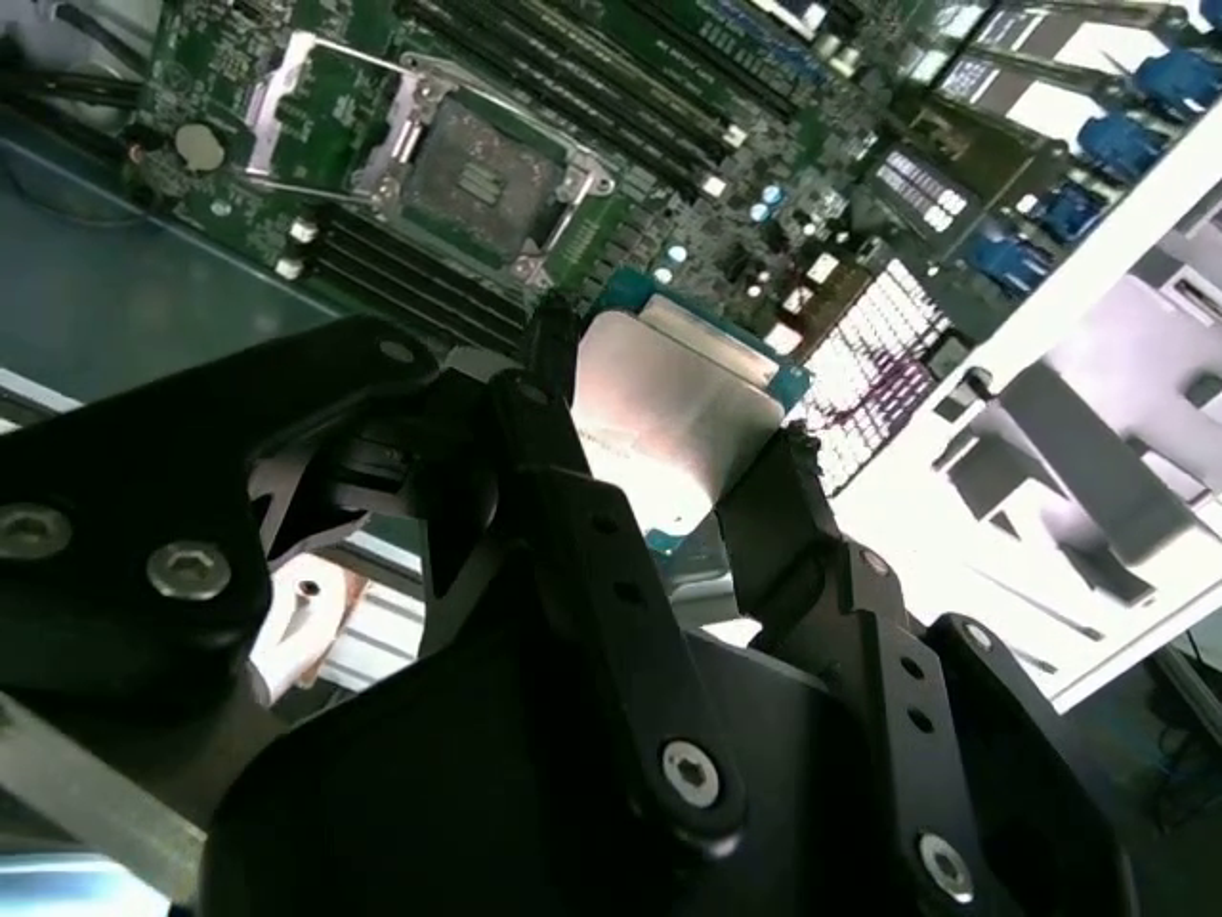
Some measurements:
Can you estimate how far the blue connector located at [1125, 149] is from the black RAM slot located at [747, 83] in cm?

15.2 cm

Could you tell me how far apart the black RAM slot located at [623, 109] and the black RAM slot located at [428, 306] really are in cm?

13.0 cm

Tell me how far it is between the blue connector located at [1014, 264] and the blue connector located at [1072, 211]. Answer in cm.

2.2 cm

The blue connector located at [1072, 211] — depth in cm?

22.7 cm

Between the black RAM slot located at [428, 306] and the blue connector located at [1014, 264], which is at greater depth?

the black RAM slot

